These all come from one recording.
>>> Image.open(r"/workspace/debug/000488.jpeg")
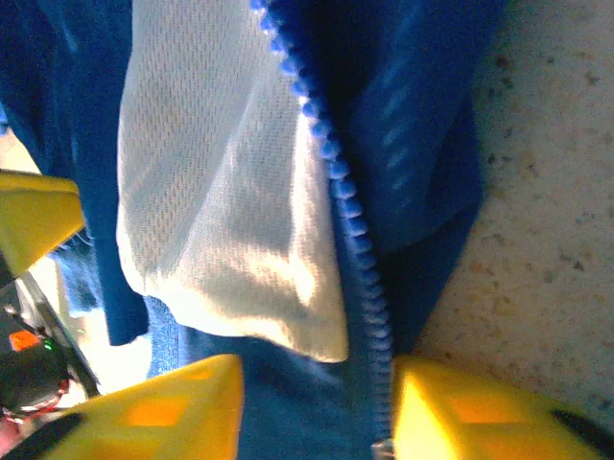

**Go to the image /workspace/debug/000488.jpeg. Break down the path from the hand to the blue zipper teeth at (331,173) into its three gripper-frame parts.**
The blue zipper teeth at (331,173) is 0.00 m right, 0.05 m up and 0.01 m forward.

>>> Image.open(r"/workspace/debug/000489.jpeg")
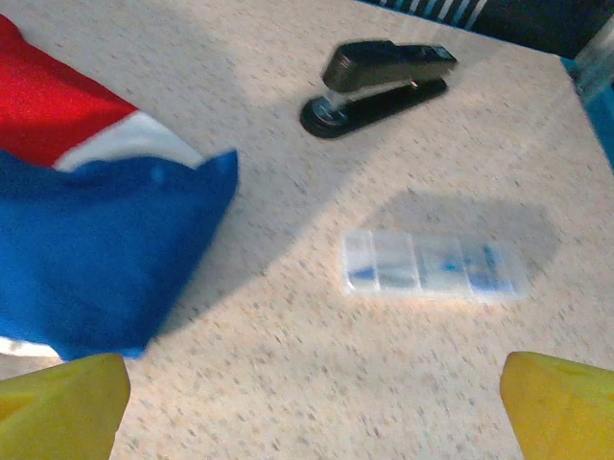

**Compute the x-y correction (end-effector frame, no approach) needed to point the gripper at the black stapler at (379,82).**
Shift 0.05 m right and 0.05 m up.

